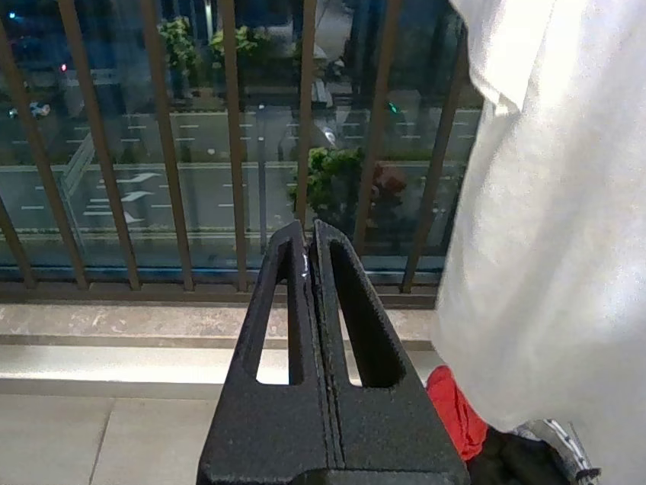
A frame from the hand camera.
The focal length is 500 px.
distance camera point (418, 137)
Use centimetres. 95.9 centimetres
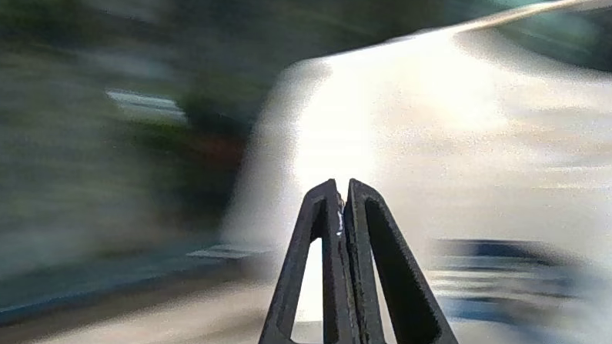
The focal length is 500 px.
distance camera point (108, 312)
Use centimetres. 112.0 centimetres
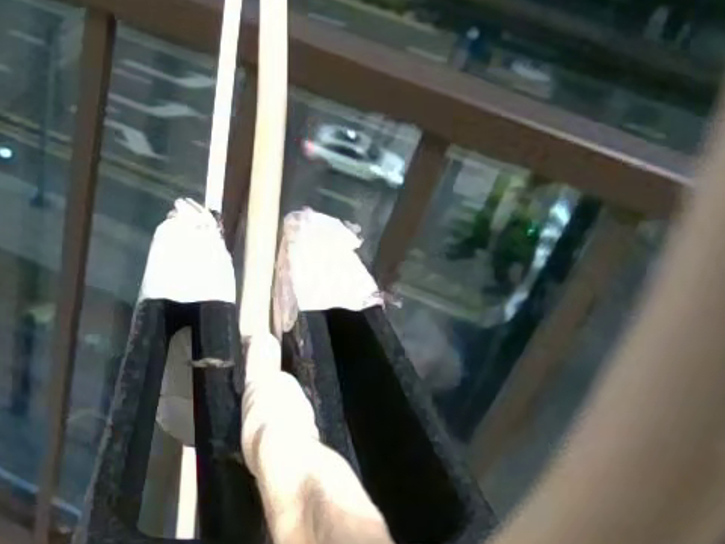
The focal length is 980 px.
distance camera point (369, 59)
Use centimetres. 63.3 centimetres
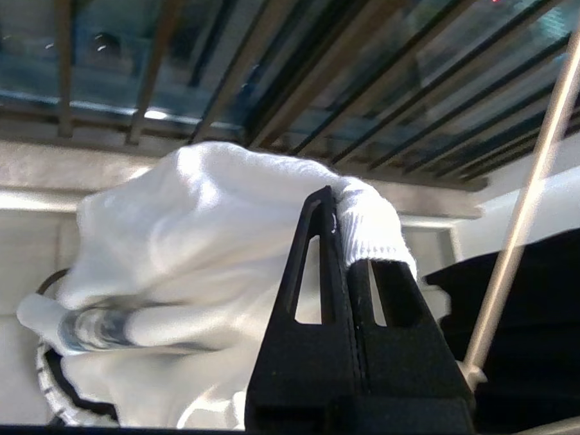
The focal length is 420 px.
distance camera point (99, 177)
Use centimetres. 100.3 centimetres
